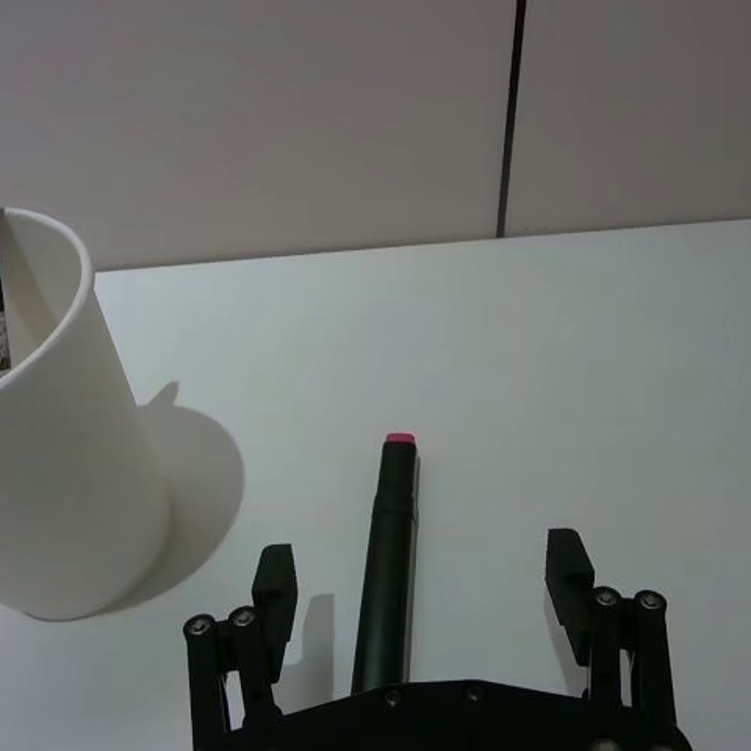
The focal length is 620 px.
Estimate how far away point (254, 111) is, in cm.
28.9
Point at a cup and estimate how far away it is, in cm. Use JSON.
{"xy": [39, 504], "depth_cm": 16.1}
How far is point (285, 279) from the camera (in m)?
0.335
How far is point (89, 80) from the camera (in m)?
0.271
